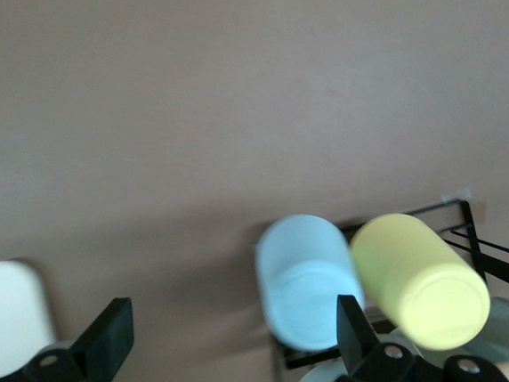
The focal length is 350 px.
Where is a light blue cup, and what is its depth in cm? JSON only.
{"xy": [305, 279], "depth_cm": 21.5}
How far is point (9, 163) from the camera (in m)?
0.357
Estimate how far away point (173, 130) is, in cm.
36.0
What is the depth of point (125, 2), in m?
0.353
